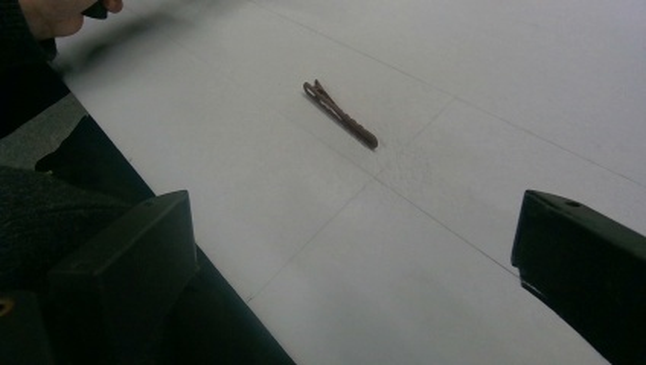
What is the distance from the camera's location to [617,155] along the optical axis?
19.9 centimetres

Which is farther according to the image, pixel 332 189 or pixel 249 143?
pixel 249 143

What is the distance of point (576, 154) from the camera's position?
0.20 metres

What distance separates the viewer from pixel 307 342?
0.552 ft

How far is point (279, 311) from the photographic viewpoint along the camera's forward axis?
179 millimetres

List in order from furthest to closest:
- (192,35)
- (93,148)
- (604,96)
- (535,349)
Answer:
1. (192,35)
2. (93,148)
3. (604,96)
4. (535,349)

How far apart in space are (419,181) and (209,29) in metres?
0.27

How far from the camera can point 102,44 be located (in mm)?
352

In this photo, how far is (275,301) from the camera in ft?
0.60

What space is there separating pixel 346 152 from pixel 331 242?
6.6cm

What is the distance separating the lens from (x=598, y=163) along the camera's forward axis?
0.650 feet

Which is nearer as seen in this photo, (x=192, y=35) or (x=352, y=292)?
(x=352, y=292)

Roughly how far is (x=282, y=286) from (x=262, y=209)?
5.3 centimetres

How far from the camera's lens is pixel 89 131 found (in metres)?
0.31

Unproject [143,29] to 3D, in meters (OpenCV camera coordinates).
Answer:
(-0.194, -0.166, 0.357)

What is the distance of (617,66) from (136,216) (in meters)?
0.31

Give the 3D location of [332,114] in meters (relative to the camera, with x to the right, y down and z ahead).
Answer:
(0.008, -0.051, 0.249)

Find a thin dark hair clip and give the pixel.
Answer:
[340, 114]
